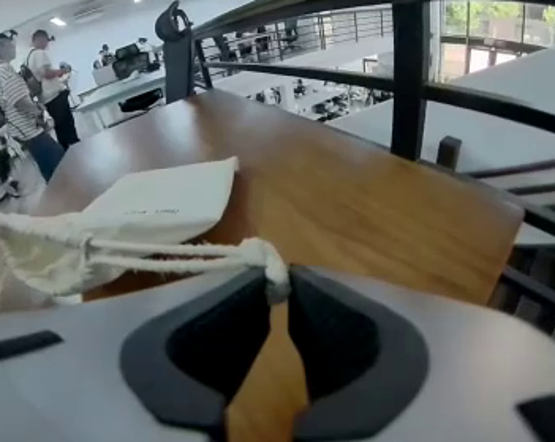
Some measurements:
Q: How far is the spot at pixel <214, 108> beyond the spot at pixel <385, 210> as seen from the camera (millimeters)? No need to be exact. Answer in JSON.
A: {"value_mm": 375}
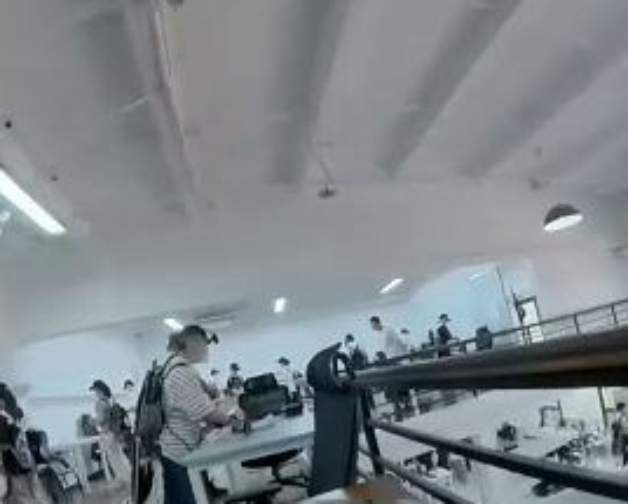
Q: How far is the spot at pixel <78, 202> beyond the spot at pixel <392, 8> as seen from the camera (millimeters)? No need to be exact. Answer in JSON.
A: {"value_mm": 1083}
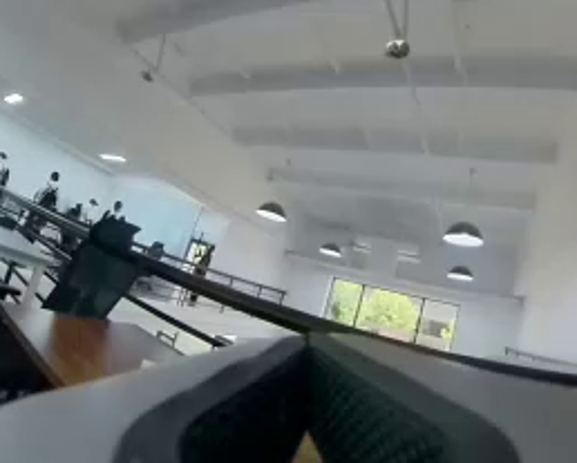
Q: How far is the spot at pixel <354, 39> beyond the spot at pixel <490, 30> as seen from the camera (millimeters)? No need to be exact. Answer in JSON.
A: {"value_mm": 662}
